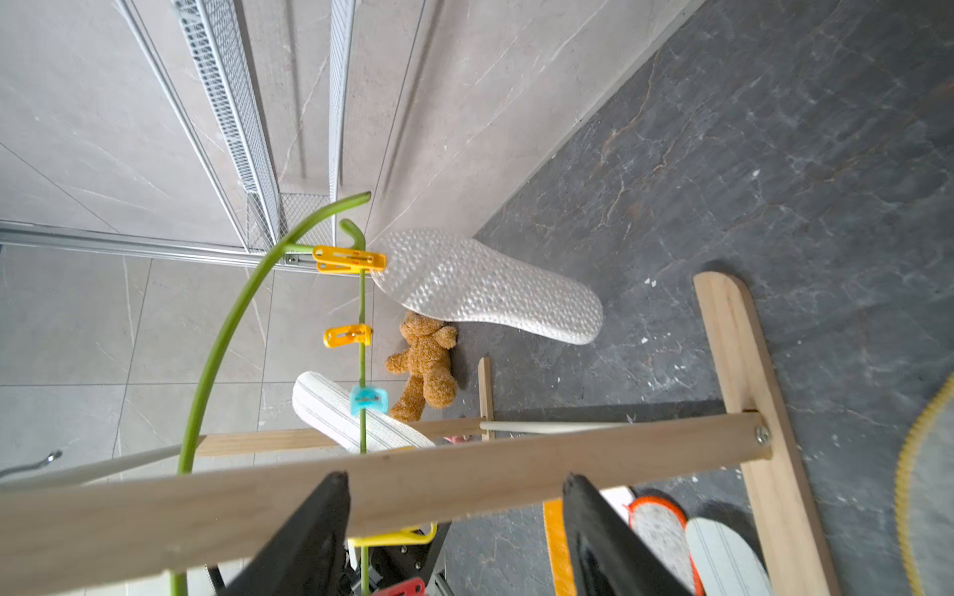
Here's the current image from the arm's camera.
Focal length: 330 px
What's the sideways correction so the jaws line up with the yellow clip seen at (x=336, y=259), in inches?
left by 3.9 inches
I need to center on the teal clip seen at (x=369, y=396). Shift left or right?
left
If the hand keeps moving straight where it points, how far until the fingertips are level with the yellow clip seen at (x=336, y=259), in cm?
approx. 18.7 centimetres
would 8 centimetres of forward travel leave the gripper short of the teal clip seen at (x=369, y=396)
yes
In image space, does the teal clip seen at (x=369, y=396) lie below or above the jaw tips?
above
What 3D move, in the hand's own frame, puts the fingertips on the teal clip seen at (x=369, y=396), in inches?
left by 2.6 inches, down by 2.9 inches and forward by 4.7 inches
